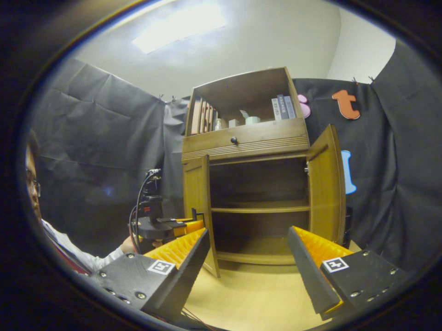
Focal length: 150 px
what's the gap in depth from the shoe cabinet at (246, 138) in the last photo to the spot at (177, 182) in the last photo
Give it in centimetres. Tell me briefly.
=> By about 49.0 centimetres.
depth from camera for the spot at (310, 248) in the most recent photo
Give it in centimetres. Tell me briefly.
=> Around 8.3 centimetres.
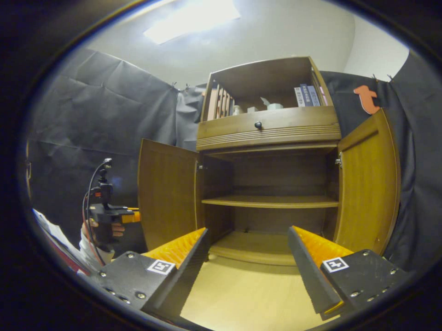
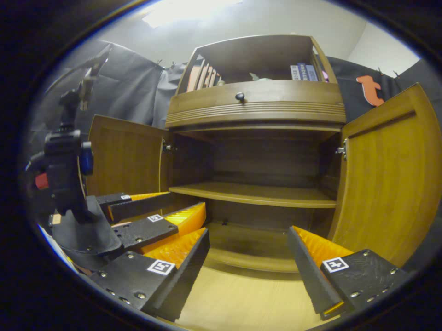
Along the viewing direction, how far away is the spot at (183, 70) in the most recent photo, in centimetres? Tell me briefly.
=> Estimated at 94.2 centimetres.
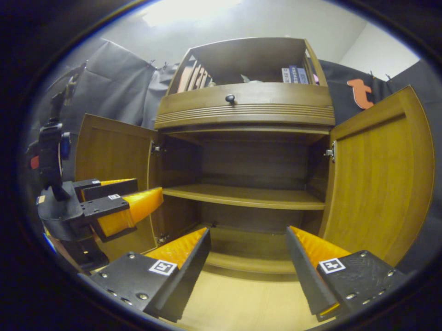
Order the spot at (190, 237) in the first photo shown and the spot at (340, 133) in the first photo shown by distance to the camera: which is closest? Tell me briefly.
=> The spot at (190, 237) in the first photo shown is the nearer one.
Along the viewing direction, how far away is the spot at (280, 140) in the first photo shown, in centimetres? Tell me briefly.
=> Maybe 52.7 centimetres.
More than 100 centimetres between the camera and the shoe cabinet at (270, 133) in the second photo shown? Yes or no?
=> no
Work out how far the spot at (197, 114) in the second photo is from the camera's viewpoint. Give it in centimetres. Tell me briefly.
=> Around 111.2 centimetres.
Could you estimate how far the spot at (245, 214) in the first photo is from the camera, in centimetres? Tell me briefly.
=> The spot at (245, 214) in the first photo sits about 96.5 centimetres away.
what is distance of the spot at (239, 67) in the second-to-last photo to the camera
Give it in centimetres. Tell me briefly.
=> Around 73.3 centimetres.
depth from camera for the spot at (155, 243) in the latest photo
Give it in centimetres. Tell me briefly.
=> About 45.9 centimetres from the camera.
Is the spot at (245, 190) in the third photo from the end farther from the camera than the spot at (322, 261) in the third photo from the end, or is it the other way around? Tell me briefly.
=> the spot at (245, 190) in the third photo from the end
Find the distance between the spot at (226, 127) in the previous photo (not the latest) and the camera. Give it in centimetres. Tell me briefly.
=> 41.1 centimetres.
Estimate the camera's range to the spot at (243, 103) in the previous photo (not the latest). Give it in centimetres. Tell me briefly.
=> Approximately 37.7 centimetres.
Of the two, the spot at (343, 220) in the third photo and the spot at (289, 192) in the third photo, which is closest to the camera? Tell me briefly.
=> Should be the spot at (343, 220) in the third photo.
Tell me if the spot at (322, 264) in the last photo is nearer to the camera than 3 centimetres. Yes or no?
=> no
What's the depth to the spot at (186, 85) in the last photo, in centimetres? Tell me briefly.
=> Estimated at 63.5 centimetres.
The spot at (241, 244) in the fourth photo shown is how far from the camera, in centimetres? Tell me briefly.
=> Estimated at 60.4 centimetres.
